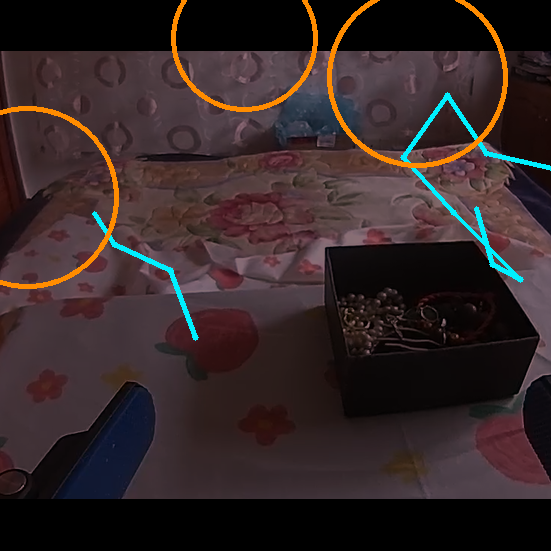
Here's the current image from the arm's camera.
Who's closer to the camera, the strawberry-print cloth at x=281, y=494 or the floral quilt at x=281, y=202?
the strawberry-print cloth
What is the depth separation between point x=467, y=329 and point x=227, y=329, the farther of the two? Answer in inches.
around 2.7 inches
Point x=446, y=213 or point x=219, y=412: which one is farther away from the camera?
point x=446, y=213
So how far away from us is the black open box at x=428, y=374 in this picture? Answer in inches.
around 10.5 inches
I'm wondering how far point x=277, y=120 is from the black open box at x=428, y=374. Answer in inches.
around 77.5 inches
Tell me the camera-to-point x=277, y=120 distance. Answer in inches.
around 81.6 inches
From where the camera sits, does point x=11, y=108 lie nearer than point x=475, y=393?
no
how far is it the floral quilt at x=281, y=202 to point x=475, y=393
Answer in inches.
around 39.0 inches
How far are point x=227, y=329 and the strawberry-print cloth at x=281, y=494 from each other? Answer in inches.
around 6.2 inches
